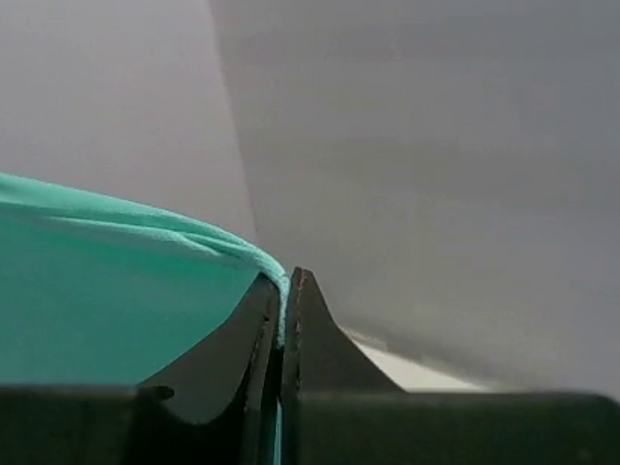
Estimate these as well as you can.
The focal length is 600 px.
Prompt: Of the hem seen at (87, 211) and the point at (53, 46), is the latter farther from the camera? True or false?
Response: True.

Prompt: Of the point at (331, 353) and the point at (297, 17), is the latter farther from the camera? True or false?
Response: True.

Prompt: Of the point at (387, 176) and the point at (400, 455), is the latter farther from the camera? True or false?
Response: False.

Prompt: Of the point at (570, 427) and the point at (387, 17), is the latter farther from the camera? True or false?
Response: True.

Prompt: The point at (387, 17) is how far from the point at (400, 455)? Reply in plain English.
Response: The vector from the point at (400, 455) to the point at (387, 17) has a length of 34.4 inches.

